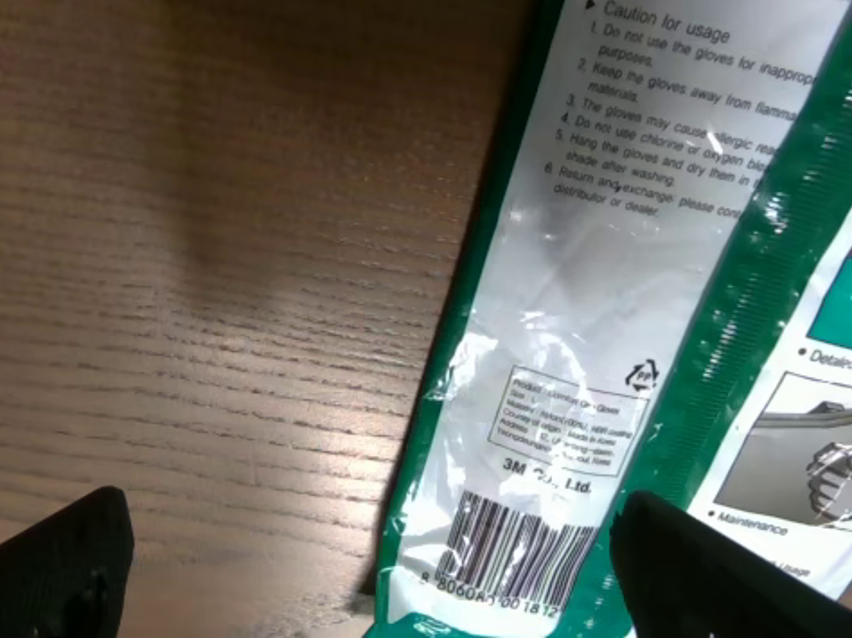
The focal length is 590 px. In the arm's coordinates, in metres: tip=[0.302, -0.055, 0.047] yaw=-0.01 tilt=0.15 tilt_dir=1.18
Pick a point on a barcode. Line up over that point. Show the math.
Barcode: pixel (514, 558)
Where the gripper would land: (353, 376)
Error right in the picture ~ 0.042 m
Error up in the picture ~ -0.046 m
Picture right, in the arm's axes = (cos(yaw), sin(yaw)) = (cos(-0.01), sin(-0.01)) = (1.000, -0.010)
Picture up, in the arm's axes = (-sin(yaw), cos(yaw)) = (0.010, 1.000)
Move = error right * picture right + error up * picture up = 0.042 * (1.000, -0.010) + (-0.046) * (0.010, 1.000) = (0.042, -0.046) m
New position = tip + move = (0.302, -0.055) + (0.042, -0.046) = (0.344, -0.101) m
Length of the move = sqrt(0.042**2 + (-0.046)**2) = 0.062 m
Lined up to begin with (within 0.02 m)? 0.062 >= 0.02, so no
